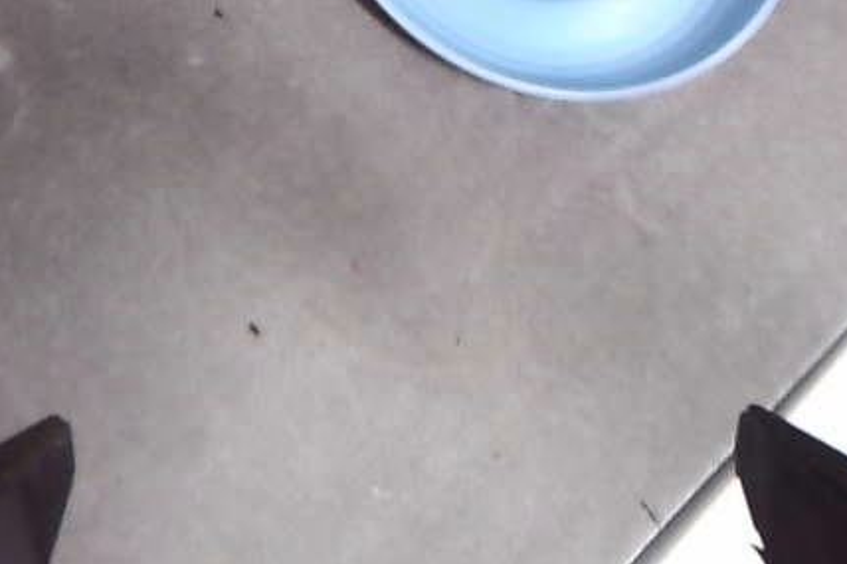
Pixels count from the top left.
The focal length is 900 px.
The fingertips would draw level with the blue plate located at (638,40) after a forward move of 10.5in.
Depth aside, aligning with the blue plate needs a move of 3.7in to the right and 0.4in up.
